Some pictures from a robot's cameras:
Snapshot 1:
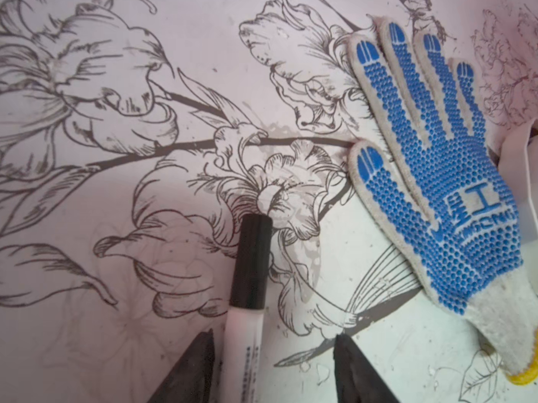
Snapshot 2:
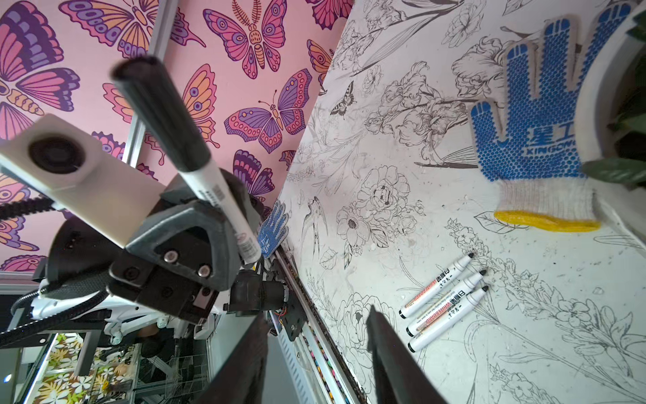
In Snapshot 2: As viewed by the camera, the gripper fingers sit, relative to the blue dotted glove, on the left.
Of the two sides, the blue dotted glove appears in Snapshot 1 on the right.
